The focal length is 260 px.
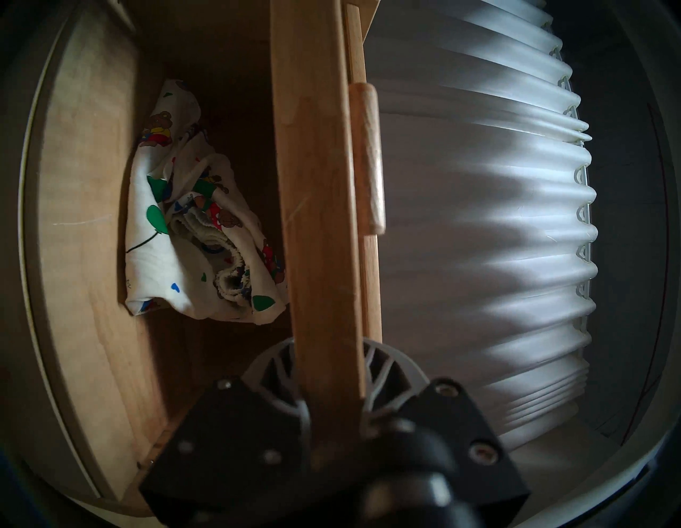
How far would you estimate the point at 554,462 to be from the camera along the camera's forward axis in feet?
3.85

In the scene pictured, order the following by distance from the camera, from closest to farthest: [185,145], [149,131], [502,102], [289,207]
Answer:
[289,207], [149,131], [185,145], [502,102]

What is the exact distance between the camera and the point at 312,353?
0.260ft

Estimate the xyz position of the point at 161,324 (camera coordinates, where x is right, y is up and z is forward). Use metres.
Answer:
(-0.167, -0.060, 0.229)

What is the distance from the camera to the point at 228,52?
9.13 inches

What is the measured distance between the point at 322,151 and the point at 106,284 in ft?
0.61

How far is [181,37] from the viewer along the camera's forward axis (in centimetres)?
19.4

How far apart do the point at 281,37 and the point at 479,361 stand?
151.5 cm

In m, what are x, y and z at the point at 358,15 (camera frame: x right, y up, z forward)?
(0.020, 0.222, 0.199)

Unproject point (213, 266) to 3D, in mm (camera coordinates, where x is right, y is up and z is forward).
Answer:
(-121, -5, 249)

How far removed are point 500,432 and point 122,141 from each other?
1.95 m

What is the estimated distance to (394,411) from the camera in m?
0.07

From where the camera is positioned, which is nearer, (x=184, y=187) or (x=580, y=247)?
(x=184, y=187)

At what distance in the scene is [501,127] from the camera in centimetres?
116.9

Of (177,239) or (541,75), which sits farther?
(541,75)

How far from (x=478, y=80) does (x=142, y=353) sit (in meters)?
1.57

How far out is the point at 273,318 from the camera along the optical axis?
23.6cm

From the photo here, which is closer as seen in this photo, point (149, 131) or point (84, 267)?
point (84, 267)

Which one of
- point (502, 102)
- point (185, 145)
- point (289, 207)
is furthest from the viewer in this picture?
point (502, 102)

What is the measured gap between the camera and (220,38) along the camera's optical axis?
209 millimetres

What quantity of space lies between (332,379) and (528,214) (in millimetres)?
1581

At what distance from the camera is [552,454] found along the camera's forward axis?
4.048ft

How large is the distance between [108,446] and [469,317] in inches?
53.78
